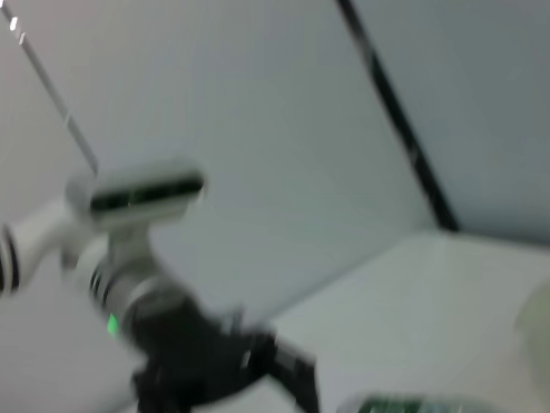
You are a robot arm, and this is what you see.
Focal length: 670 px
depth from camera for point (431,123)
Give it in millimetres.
897 millimetres.
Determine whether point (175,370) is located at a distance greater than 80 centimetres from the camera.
No.
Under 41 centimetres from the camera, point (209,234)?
No.
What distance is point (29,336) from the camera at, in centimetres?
84.6 centimetres.
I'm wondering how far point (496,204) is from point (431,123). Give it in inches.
5.4 inches.
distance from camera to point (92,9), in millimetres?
832 millimetres.
